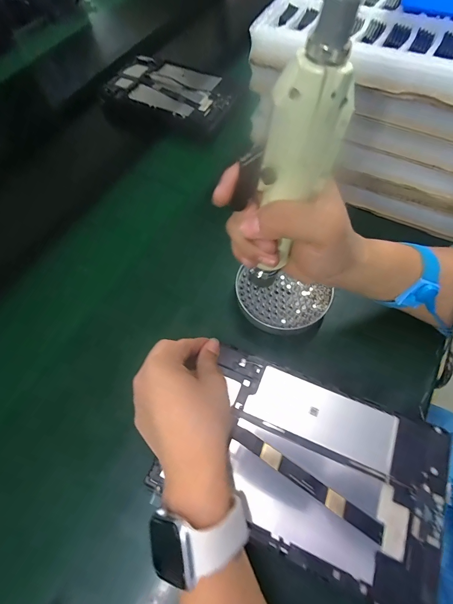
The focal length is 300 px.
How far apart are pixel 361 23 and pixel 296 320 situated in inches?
12.94

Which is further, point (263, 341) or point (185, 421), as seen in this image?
point (263, 341)

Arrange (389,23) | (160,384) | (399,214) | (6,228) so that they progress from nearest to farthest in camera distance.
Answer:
(160,384), (389,23), (399,214), (6,228)

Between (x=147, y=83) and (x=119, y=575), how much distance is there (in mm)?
703

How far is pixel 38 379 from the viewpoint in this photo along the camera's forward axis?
1.153ft

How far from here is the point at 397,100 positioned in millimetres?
309

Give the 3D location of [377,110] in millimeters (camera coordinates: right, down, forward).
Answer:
(161, -204, 326)

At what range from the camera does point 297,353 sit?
0.344m

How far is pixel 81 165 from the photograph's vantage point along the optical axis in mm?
613

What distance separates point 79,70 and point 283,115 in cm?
100.7

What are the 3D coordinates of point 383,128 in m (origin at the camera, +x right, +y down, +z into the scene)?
(0.173, -0.192, 0.337)

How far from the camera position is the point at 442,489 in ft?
0.852

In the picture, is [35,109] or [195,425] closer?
[195,425]

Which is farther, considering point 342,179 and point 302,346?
point 342,179

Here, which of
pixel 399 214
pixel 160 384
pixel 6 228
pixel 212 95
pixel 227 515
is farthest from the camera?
pixel 6 228

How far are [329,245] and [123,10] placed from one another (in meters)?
1.282

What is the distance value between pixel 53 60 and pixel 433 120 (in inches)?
37.15

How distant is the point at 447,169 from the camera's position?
13.29 inches

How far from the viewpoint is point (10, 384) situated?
0.357m

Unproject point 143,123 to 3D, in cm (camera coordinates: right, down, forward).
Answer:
(-15.1, -32.6, 55.6)

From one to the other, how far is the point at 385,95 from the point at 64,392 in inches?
18.41

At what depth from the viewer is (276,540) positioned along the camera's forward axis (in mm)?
252

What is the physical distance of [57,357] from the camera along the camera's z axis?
1.211 ft
